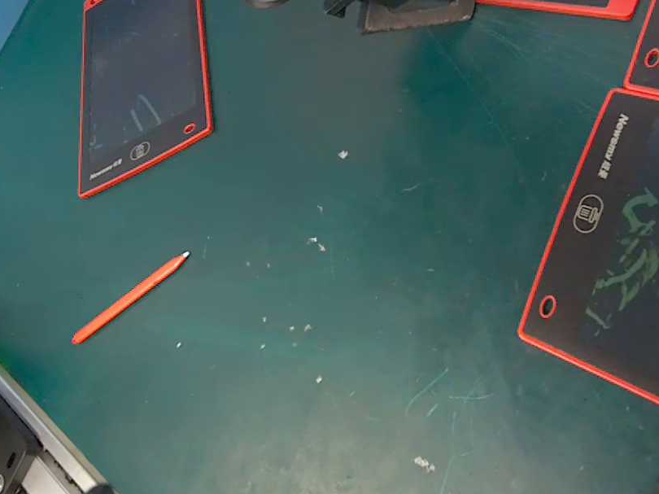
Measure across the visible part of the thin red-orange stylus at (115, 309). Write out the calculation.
Real size ~ 12.0 cm
Edges: (73, 342), (189, 252)
Apparent size = sqrt((189 - 73)**2 + (342 - 252)**2) = 147 px
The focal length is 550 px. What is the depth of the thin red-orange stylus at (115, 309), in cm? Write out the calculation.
Depth = focal length * real size / apparent size = 550 * 12.0 / 147 = 44.9 cm
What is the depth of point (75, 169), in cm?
50.6
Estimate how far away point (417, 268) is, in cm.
33.7
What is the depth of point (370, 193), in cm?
36.8
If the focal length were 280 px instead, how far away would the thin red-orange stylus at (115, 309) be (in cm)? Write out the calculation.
Depth = focal length * real size / apparent size = 280 * 12.0 / 147 = 22.9 cm
